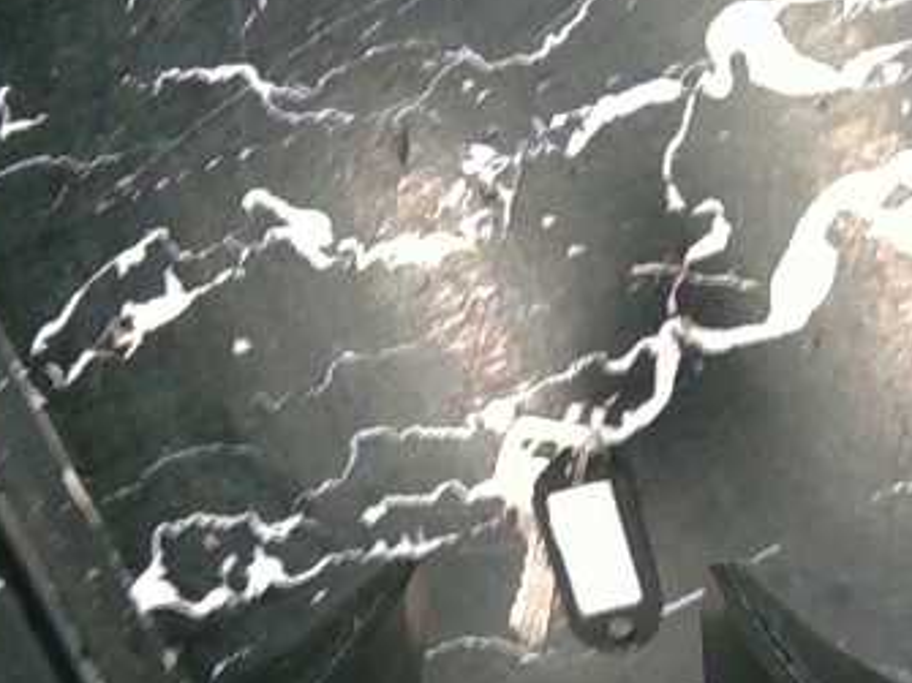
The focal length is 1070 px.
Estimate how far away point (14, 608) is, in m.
0.268
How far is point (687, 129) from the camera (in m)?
0.216
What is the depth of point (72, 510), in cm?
25.8
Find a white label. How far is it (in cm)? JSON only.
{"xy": [586, 523], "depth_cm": 23.6}
